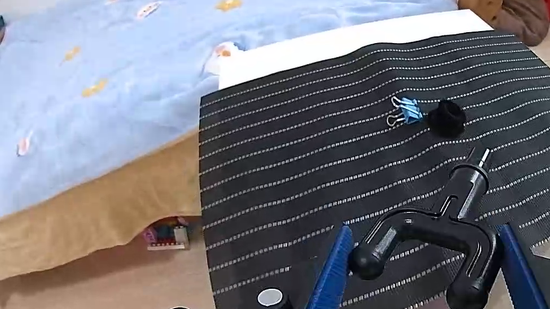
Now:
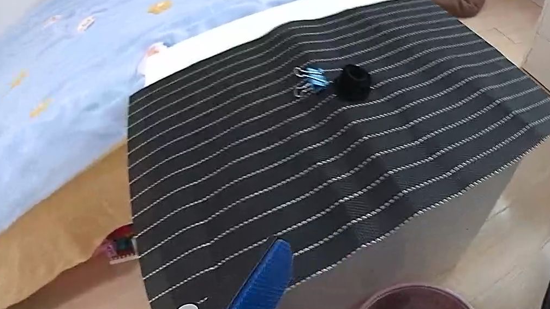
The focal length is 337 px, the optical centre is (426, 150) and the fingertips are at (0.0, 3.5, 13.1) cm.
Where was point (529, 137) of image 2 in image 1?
out of view
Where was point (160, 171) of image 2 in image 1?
[237, 181]
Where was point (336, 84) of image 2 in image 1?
[430, 118]
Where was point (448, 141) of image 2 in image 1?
[536, 188]
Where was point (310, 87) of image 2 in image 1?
[403, 118]
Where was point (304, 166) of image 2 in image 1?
[398, 198]
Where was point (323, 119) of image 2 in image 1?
[417, 153]
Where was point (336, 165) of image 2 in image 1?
[430, 200]
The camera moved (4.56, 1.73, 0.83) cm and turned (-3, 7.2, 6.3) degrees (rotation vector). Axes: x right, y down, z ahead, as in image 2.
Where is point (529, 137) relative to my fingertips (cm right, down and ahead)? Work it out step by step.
In image 1: out of view, so can't triangulate
Estimated depth ~ 31.0 cm
Right of the camera ~ 9.8 cm
Down from the camera ~ -1.2 cm
Offset = (right, down, depth) - fingertips = (9.8, -1.2, 31.0) - (0.0, 3.5, 13.1) = (9.8, -4.7, 17.9) cm
Between the fingers? no
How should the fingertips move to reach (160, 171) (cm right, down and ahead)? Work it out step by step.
In image 1: (237, 181)
Lens distortion: too large to triangulate
Estimated depth ~ 23.3 cm
Right of the camera ~ -24.0 cm
Down from the camera ~ 1.9 cm
Offset = (right, down, depth) - fingertips = (-24.0, 1.9, 23.3) - (0.0, 3.5, 13.1) = (-24.0, -1.6, 10.2) cm
Between the fingers? no
